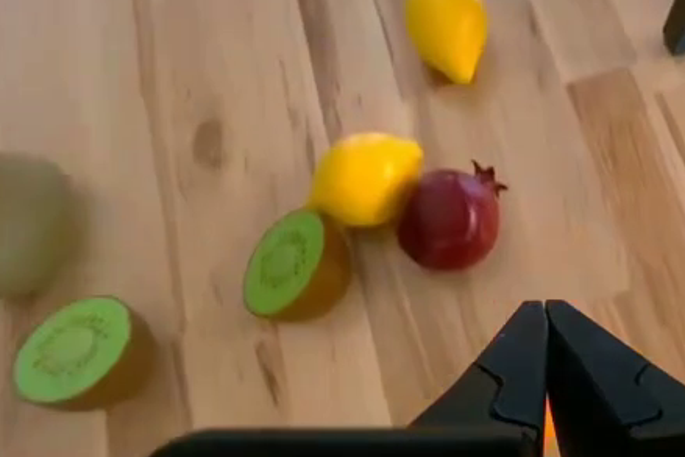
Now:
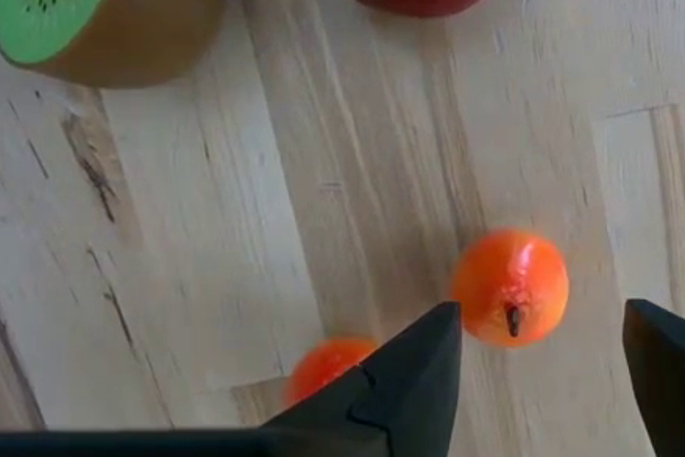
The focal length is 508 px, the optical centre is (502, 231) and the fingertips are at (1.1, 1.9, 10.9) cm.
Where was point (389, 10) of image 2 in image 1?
[436, 268]
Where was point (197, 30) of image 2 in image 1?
[339, 291]
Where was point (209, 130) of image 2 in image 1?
[336, 344]
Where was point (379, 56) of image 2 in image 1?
[433, 294]
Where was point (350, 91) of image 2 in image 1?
[417, 315]
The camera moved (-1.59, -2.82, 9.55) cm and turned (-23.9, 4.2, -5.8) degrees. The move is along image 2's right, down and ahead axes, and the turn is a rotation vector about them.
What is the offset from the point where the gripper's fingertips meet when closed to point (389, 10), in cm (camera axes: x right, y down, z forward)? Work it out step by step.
In image 1: (436, 268)
Lens distortion: small, but there's too little parallax to triangulate reliably
Depth by eye ≈ 11.7 cm
Right of the camera = (x − centre x) × depth ÷ focal length = (389 − 502) × 11.7 ÷ 508 = -2.6 cm
Down from the camera = (y − centre y) × depth ÷ focal length = (10 − 231) × 11.7 ÷ 508 = -5.1 cm
From the fingertips = (right, down, depth) − fingertips = (-2.6, -5.1, 11.7) − (1.1, 1.9, 10.9) = (-3.7, -7.0, 0.8) cm
Between the fingers? no
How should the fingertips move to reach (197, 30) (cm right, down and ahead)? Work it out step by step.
In image 1: (339, 291)
Lens distortion: small
Without the rotation = (339, 291) rotated by (23.9, -4.2, 5.8) degrees = (293, 52)
Parallax in x = 293 − 197 = 96 px
Pixels from centre = 293 − 502 = -209 px
Depth = (focal length × move right − pixels from centre × move ahead) ÷ parallax = (508 × (-1.59) − (-209) × 9.55) ÷ 96 = (-807.72 − (-1995.95)) ÷ 96 = 1188.23 ÷ 96 = 12.4 cm
Right of the camera ≈ -7.6 cm
Down from the camera ≈ -5.0 cm
From the fingertips = (right, down, depth) − fingertips = (-7.6, -5.0, 12.4) − (1.1, 1.9, 10.9) = (-8.7, -6.9, 1.5) cm
Between the fingers? no
